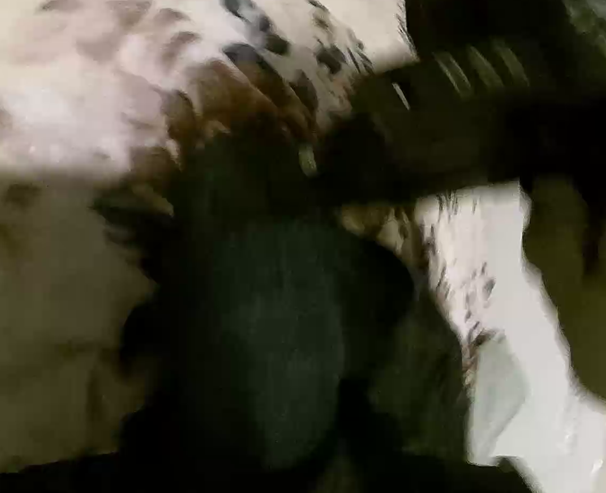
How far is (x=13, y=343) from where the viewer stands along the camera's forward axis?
0.078 metres

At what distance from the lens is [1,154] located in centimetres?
7.8

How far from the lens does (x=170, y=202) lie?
0.458 ft

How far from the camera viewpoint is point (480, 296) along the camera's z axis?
76.1cm

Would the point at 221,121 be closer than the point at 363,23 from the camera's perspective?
Yes

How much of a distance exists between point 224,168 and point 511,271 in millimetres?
1029

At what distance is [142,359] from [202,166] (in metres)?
0.092

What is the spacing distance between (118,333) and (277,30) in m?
0.234

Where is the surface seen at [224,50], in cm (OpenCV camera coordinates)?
(-4.1, -11.7, 16.3)

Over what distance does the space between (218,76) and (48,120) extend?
0.091 meters

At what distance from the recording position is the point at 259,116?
0.571 ft

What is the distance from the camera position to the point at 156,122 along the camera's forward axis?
0.135 meters

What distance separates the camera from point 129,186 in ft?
0.407

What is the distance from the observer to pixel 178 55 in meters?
0.139

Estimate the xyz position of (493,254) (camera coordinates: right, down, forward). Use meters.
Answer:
(0.621, 0.001, 0.933)

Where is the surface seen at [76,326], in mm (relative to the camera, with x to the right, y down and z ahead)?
(-85, 28, 99)

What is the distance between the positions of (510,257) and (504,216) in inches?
5.51

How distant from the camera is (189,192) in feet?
0.462

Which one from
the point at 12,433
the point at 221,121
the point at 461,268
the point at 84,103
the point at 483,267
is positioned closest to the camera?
the point at 12,433

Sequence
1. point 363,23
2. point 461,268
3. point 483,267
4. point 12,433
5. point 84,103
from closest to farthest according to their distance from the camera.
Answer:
point 12,433, point 84,103, point 363,23, point 461,268, point 483,267

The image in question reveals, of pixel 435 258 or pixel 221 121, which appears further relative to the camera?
pixel 435 258

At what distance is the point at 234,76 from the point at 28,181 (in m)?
0.118

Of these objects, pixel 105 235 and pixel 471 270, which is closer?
pixel 105 235
